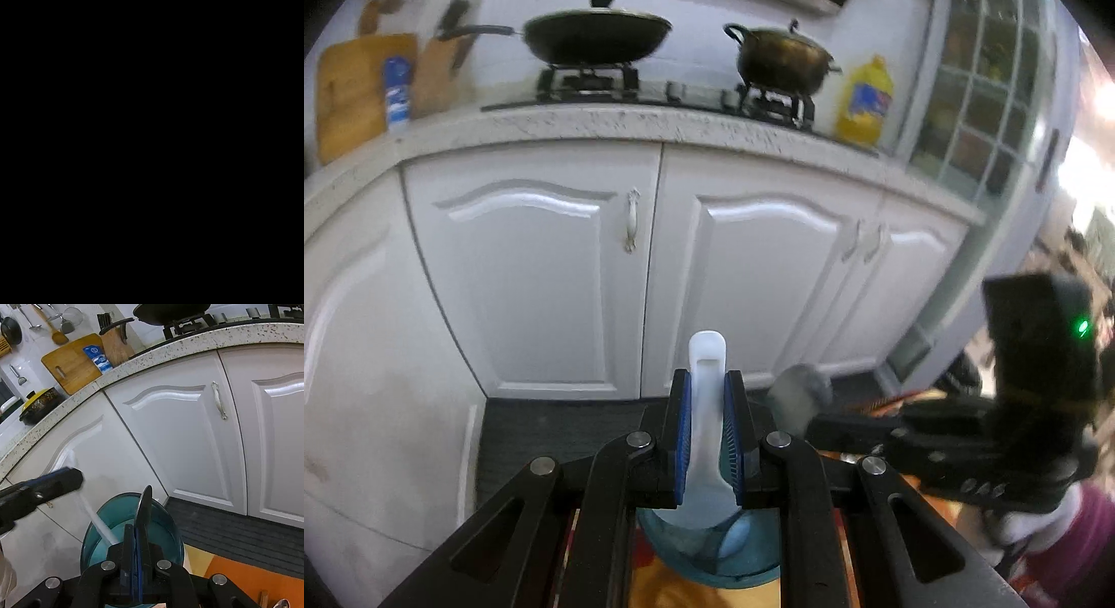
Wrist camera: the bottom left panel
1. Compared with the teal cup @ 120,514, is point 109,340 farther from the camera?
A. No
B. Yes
B. Yes
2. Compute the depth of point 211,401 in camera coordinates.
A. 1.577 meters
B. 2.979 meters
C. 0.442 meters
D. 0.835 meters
C. 0.442 meters
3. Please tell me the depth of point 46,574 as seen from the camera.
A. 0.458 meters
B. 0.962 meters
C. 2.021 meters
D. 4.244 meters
A. 0.458 meters
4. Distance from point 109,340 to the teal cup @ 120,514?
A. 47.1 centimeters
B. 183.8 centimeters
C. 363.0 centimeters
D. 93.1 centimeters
D. 93.1 centimeters
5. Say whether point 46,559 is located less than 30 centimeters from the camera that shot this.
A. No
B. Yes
A. No
